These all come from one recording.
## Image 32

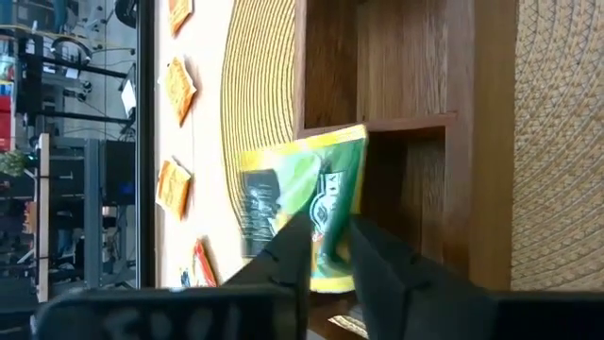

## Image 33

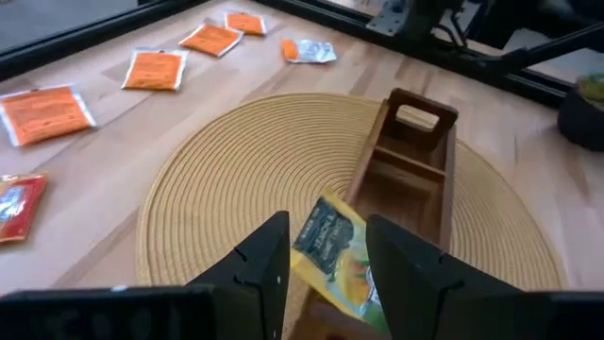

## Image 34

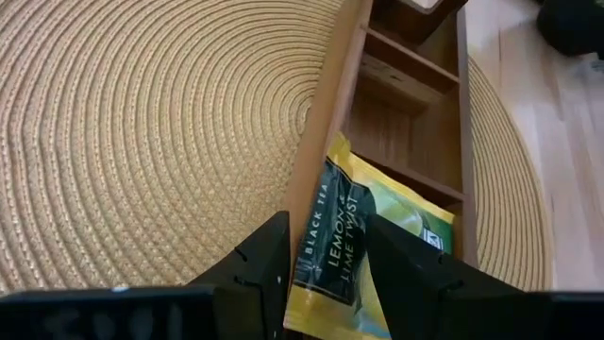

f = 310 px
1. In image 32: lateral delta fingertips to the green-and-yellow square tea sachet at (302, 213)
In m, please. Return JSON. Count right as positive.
{"right_m": -0.011}
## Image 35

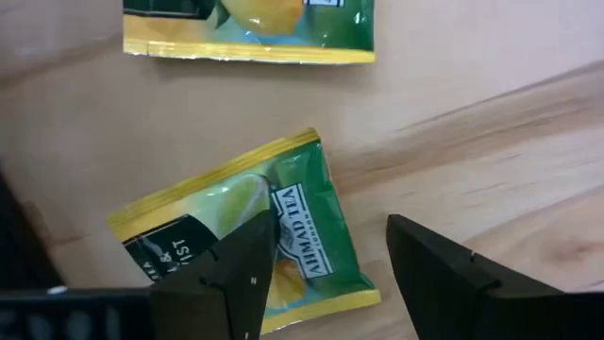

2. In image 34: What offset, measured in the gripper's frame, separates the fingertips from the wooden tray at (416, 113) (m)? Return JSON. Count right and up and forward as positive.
{"right_m": 0.063, "up_m": 0.023, "forward_m": 0.108}
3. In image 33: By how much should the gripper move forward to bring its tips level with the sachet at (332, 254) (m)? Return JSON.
{"result_m": 0.051}
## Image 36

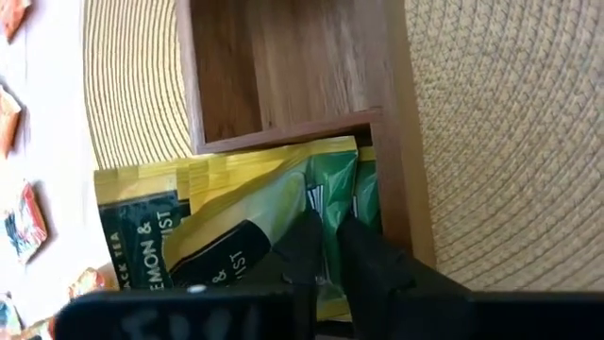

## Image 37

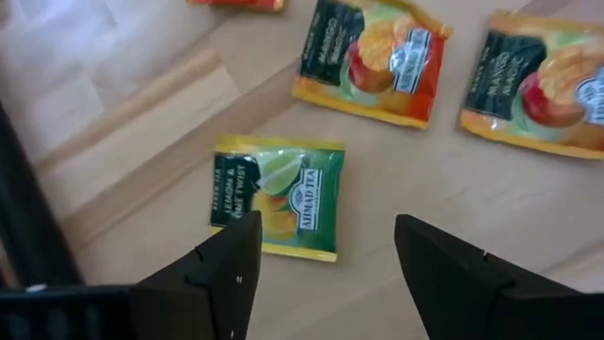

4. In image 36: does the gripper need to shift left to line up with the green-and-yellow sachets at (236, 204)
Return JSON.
{"result": true}
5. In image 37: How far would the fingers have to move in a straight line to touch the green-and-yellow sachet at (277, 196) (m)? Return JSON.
{"result_m": 0.068}
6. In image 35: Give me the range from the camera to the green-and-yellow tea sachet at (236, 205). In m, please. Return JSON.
{"result_m": 0.091}
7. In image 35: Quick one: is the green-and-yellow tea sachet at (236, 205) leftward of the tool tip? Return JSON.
{"result": true}
